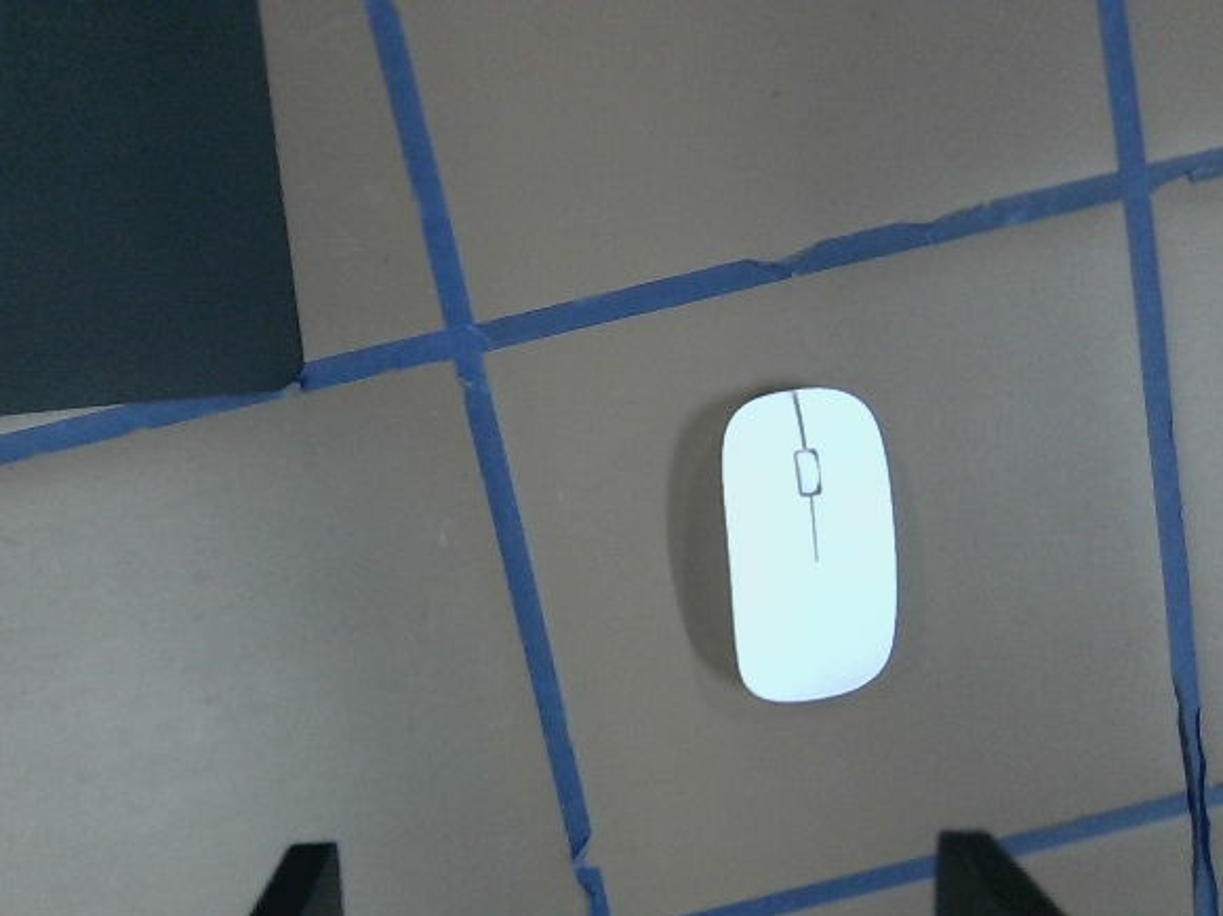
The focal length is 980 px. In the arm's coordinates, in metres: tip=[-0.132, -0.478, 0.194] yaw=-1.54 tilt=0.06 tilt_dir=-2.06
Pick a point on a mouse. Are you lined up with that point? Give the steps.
Mouse: pixel (809, 542)
Going straight down, the gripper lands at: (568, 595)
Offset right in the picture ≈ 0.081 m
Offset up in the picture ≈ 0.022 m
Picture right, in the arm's axes = (cos(yaw), sin(yaw)) = (cos(-1.54), sin(-1.54)) = (0.031, -1.000)
Picture up, in the arm's axes = (-sin(yaw), cos(yaw)) = (1.000, 0.031)
Move = offset right · picture right + offset up · picture up = 0.081 · (0.031, -1.000) + 0.022 · (1.000, 0.031) = (0.025, -0.080) m
Goal = tip + move = (-0.132, -0.478) + (0.025, -0.080) = (-0.107, -0.558) m
Distance to move = √(0.025² + (-0.080)²) = 0.084 m
Lined up (within 0.02 m)? 0.084 ≥ 0.02, so no
